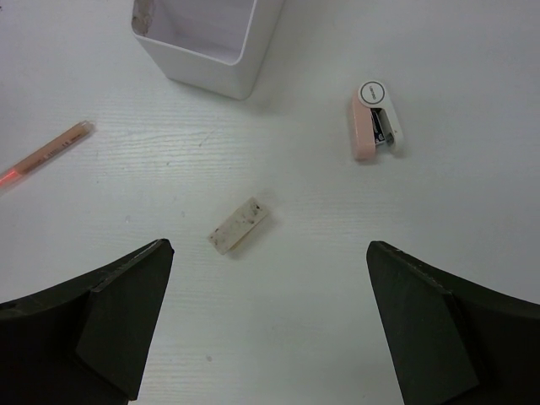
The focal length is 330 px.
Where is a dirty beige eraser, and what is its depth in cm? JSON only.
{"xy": [250, 214], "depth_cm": 28.3}
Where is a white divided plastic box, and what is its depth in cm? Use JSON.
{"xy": [207, 44], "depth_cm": 32.2}
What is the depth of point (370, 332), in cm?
29.1
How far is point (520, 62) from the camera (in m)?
0.31
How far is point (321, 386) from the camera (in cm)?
28.8
